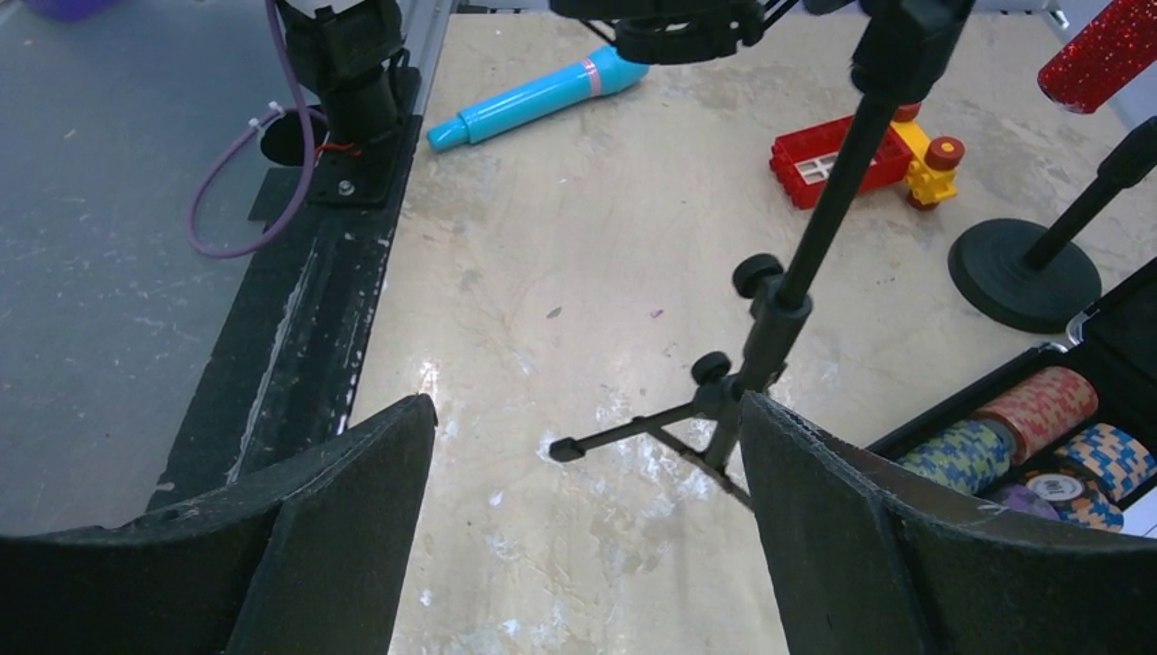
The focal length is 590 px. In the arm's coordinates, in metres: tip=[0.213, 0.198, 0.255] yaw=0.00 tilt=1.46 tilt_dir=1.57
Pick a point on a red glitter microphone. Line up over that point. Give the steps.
Red glitter microphone: at (1111, 51)
Going straight down, the gripper lands at: (584, 632)
Offset right in the image ≈ 0.285 m
Offset up in the image ≈ 0.247 m
Image right, in the arm's axes = (cos(yaw), sin(yaw)) = (cos(0.00), sin(0.00)) = (1.000, 0.000)
Image up, in the arm's axes = (-sin(yaw), cos(yaw)) = (0.000, 1.000)
Move = offset right × image right + offset up × image up = 0.285 × (1.000, 0.000) + 0.247 × (0.000, 1.000) = (0.285, 0.247) m
New position = tip + move = (0.213, 0.198) + (0.285, 0.247) = (0.498, 0.445) m
Length of the move = √(0.285² + 0.247²) = 0.377 m
Lined up to begin with (within 0.02 m)? 0.377 ≥ 0.02, so no
